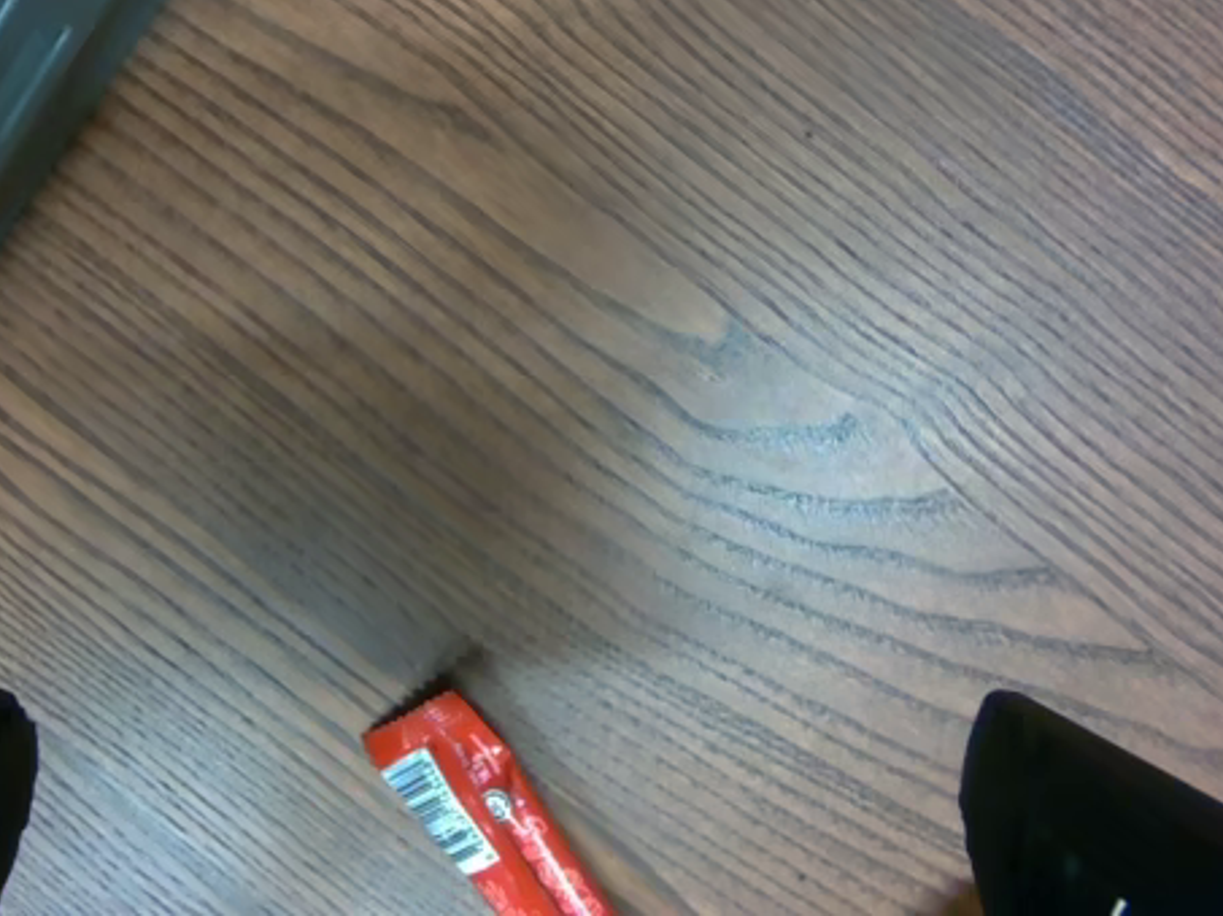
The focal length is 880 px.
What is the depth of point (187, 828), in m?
0.233
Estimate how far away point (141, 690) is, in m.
0.230
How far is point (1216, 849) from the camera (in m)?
0.062
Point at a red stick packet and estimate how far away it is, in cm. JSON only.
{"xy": [438, 752], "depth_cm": 21.7}
